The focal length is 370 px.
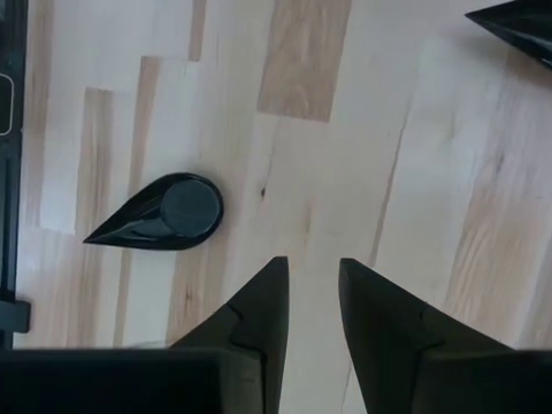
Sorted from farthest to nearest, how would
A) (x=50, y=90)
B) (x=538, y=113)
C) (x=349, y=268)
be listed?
1. (x=50, y=90)
2. (x=538, y=113)
3. (x=349, y=268)

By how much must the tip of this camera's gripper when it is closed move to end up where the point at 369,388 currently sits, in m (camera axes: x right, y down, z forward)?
(0.009, 0.020, -0.029)

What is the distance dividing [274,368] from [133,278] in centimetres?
23.3

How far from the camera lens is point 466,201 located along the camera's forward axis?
0.212m

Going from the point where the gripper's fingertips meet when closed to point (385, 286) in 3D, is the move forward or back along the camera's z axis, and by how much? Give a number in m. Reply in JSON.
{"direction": "back", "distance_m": 0.026}

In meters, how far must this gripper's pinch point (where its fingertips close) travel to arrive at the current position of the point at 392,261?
0.132

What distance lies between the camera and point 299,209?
0.238 meters

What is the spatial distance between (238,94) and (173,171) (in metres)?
0.069

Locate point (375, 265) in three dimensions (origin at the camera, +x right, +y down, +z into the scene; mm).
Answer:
(61, 36, 229)

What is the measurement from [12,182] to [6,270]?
0.248 feet

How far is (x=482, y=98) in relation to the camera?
0.669 feet

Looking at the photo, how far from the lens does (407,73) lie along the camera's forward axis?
0.696 feet

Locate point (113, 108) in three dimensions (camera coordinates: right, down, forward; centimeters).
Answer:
(-11.5, -6.9, 26.4)

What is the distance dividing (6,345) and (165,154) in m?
0.225

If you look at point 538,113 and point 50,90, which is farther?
point 50,90

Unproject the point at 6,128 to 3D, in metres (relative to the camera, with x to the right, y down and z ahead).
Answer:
(-0.197, -0.057, 0.271)

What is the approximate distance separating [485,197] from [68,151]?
0.934ft

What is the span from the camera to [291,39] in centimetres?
22.7

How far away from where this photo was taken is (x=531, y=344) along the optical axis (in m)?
0.211

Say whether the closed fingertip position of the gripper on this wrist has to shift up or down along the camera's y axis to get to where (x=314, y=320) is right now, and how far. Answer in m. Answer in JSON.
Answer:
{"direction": "down", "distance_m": 0.055}

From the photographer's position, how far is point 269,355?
0.209 feet

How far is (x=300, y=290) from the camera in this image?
0.244m

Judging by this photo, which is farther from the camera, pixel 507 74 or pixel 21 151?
pixel 21 151

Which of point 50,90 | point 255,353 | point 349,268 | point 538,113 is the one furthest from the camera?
point 50,90

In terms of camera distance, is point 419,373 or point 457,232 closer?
point 419,373

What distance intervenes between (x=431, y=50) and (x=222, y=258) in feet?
0.593

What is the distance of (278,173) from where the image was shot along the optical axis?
0.782 feet
